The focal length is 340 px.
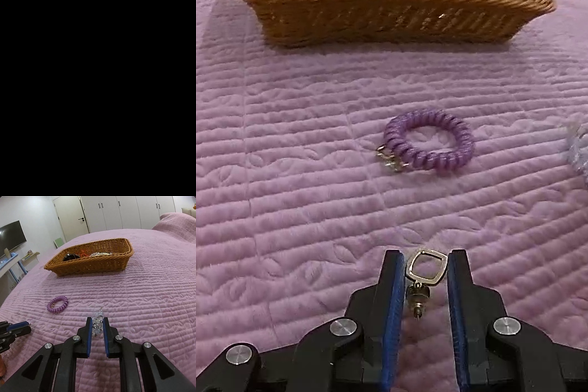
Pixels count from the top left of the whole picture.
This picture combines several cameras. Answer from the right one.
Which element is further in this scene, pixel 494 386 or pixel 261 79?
pixel 261 79

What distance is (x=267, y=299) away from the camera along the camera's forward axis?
0.435 feet

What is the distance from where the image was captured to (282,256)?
146 mm

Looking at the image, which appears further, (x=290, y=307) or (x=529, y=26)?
(x=529, y=26)

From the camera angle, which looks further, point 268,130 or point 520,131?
point 520,131

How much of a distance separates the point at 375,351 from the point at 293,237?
0.09 m

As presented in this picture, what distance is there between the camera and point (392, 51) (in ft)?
0.87

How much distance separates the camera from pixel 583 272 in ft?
0.53

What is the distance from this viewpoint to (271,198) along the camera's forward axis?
0.16 m

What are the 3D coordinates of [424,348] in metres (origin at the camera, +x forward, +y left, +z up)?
(0.129, -0.012, -0.061)

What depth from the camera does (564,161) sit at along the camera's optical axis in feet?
0.69

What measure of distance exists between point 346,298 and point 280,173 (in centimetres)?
7.7

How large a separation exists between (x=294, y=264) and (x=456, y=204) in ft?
0.29

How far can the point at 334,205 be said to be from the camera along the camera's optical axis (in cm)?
16.6

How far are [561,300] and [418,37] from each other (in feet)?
0.79

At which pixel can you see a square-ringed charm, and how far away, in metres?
(425, 271), 0.133 metres

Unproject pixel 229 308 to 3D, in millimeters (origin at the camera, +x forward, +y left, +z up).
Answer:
(127, 69, -47)

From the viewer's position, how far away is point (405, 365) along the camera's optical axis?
0.12 meters
